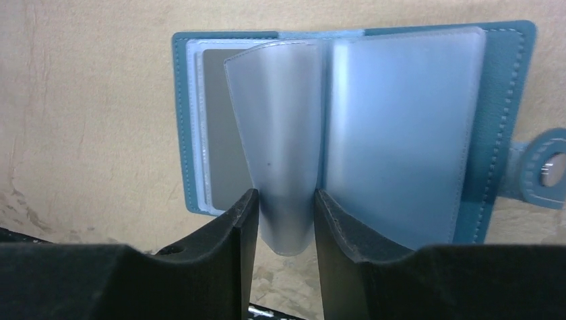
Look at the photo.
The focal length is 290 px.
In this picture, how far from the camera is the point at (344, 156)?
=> Depth: 14.0 cm.
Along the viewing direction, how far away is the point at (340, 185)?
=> 14.4 cm.
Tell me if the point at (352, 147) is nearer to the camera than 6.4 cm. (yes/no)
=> No.
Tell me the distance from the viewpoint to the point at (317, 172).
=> The camera is 14.7 cm from the point at (317, 172).
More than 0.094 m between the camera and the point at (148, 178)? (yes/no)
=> Yes.
